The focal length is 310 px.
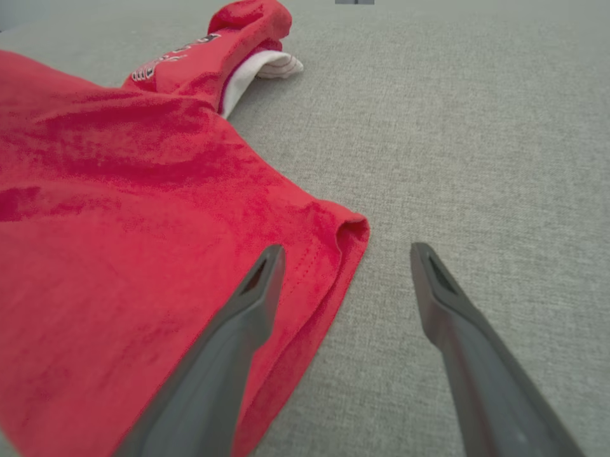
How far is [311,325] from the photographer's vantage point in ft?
0.387

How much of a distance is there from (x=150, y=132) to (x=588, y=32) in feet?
1.074

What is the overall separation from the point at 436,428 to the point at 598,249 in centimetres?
9.8

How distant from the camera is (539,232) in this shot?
0.125m

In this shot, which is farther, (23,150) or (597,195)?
(23,150)

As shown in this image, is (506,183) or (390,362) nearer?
(390,362)

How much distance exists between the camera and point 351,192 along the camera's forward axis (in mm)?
151

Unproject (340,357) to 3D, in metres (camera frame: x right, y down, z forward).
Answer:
(0.013, 0.047, 0.114)

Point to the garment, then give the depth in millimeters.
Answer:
(87,223), 156 millimeters

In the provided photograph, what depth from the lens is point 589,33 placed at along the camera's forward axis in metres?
0.220

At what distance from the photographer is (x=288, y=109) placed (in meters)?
0.195

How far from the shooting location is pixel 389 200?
0.145 metres

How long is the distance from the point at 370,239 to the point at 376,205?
0.018 metres

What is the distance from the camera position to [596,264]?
113mm

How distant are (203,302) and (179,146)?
76 millimetres

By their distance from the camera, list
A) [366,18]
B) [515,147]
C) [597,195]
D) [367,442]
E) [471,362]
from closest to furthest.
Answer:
[471,362] < [367,442] < [597,195] < [515,147] < [366,18]

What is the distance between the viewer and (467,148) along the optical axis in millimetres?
156

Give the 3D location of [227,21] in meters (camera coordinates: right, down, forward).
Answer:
(-0.050, -0.135, 0.207)
